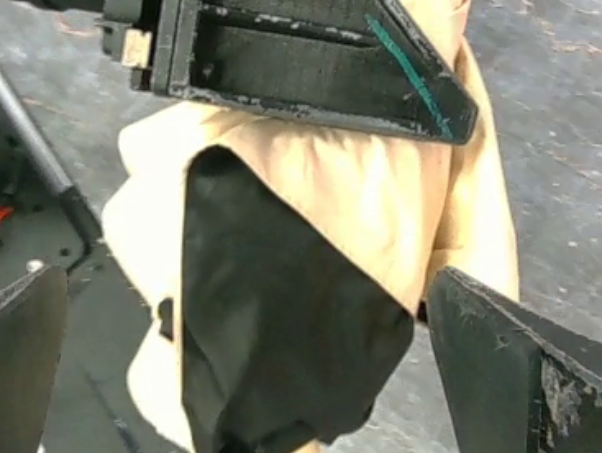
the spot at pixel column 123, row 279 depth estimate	42.1 cm.
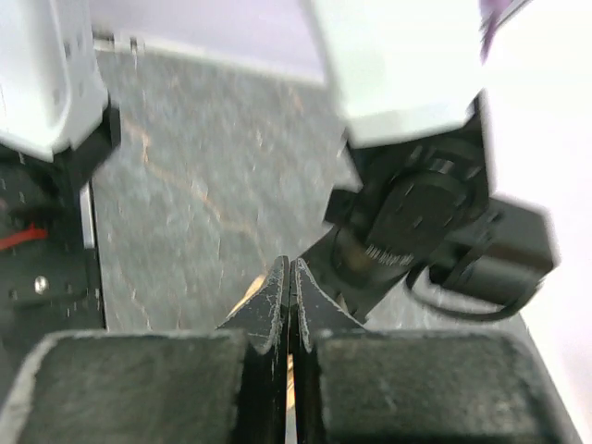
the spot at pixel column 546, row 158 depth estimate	67.3 cm.
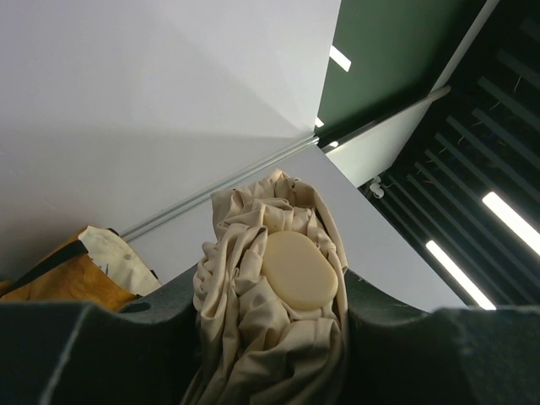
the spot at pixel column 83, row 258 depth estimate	59.6 cm.
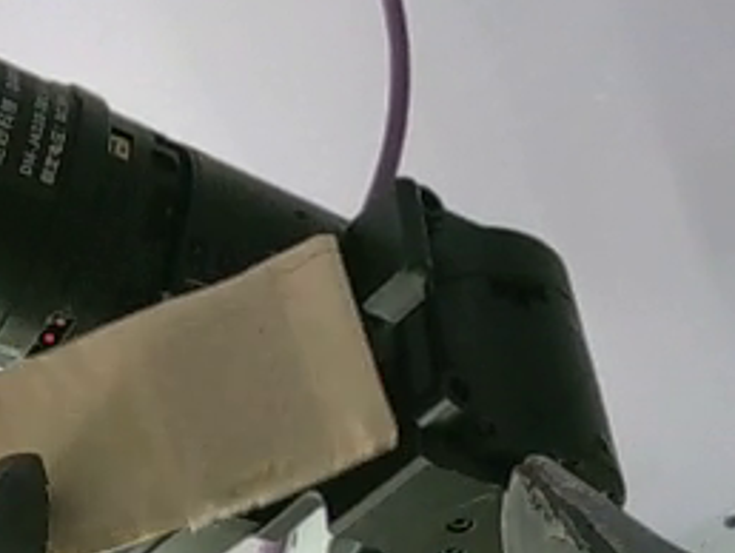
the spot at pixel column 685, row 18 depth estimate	60.9 cm.
